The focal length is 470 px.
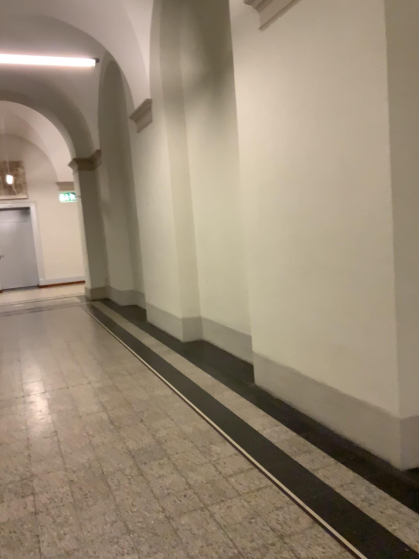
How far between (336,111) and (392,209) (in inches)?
28.7

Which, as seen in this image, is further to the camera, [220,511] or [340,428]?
[340,428]

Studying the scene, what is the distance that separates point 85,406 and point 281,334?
1718 mm

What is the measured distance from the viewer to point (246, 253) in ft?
13.2

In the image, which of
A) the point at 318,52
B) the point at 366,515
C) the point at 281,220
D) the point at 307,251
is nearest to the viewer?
the point at 366,515

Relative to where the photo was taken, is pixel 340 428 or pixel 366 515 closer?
pixel 366 515

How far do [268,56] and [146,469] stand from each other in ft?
9.49

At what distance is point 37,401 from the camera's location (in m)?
4.03

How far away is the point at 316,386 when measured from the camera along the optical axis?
324 centimetres

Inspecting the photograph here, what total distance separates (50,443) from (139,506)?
110 cm

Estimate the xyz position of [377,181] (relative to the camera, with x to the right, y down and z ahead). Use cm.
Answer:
(91, -49, 249)

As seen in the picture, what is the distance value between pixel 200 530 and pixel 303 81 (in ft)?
8.73

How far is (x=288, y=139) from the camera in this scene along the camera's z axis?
3.23 m

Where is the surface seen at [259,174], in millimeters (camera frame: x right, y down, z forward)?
(399, -770, 3631)

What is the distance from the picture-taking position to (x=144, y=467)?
2.79m

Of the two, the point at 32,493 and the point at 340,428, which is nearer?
the point at 32,493

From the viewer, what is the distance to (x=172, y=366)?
4727mm

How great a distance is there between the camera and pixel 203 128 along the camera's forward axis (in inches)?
193

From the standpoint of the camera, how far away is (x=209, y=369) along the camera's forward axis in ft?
15.0

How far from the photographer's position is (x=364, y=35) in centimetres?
250

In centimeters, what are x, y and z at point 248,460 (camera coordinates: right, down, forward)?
(24, 112, 278)

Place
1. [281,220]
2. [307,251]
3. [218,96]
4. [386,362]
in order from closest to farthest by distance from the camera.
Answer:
[386,362] → [307,251] → [281,220] → [218,96]

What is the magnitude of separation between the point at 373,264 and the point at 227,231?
98.9 inches
